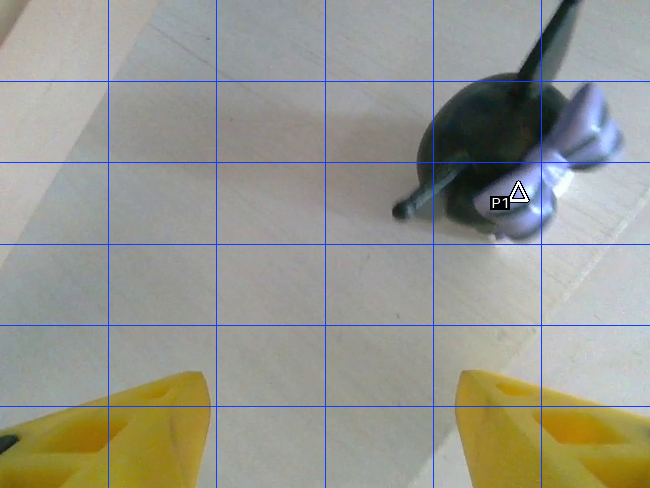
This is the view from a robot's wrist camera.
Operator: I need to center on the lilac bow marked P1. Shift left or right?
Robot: right
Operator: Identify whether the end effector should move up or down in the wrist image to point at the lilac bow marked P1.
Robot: up
